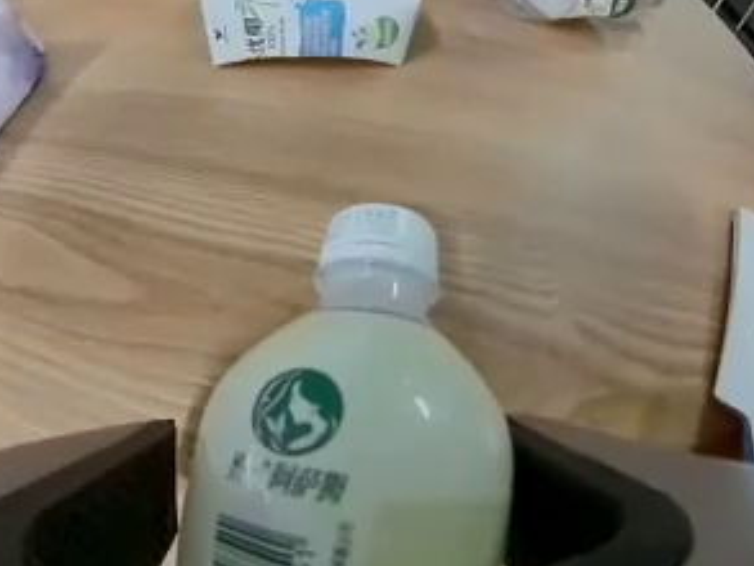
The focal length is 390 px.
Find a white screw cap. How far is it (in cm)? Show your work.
Pixel: (379, 245)
Edges: (327, 229), (436, 250)
Apparent span = √((436 - 327)² + (250 - 229)²) = 111 px
Actual span ≈ 3.0 cm
Distance = focal length · actual span / apparent span = 390 · 3.0 / 111 = 10.5 cm
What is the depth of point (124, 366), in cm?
10.3
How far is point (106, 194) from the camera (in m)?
0.135
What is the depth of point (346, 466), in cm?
6.9
